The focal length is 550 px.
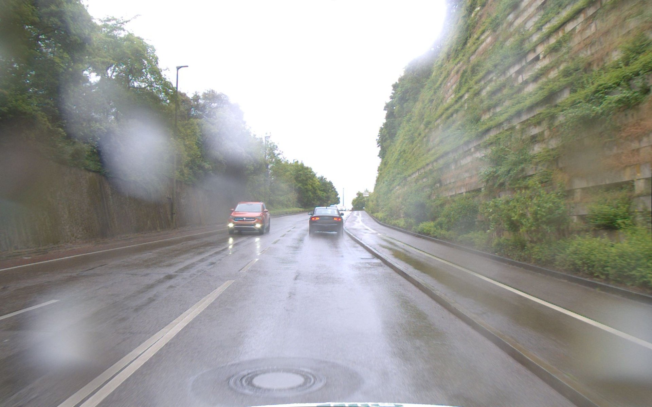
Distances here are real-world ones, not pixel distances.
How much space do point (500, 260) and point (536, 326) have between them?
7474 millimetres

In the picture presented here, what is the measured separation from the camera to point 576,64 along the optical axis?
14.5m

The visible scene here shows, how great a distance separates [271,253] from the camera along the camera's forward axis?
691 inches

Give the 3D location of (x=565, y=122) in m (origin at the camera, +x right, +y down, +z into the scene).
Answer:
(5.40, -1.71, 12.61)

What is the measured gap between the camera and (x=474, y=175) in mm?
21494

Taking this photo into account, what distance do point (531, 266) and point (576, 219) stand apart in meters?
1.42

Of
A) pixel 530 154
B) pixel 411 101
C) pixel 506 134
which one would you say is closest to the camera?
pixel 530 154

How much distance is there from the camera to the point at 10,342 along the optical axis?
6117 millimetres

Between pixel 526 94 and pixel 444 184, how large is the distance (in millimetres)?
8795

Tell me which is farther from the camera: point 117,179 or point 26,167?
point 117,179

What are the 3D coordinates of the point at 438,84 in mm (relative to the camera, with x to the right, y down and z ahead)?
(7541, -7774, 38668)

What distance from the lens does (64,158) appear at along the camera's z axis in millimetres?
18097

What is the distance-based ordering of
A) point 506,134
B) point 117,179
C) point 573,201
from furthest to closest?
point 117,179, point 506,134, point 573,201

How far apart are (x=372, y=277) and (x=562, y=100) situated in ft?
24.1

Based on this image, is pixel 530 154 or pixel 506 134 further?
pixel 506 134

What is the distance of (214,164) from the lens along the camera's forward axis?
118 ft

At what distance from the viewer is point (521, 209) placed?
13611mm

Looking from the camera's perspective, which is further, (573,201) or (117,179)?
(117,179)

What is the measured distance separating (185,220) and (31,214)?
45.5 feet

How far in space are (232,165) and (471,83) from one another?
18.2 meters

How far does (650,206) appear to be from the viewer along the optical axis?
33.0 ft

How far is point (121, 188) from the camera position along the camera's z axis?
22.4 m

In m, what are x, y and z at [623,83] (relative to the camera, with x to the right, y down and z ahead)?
(6.08, -2.31, 11.40)
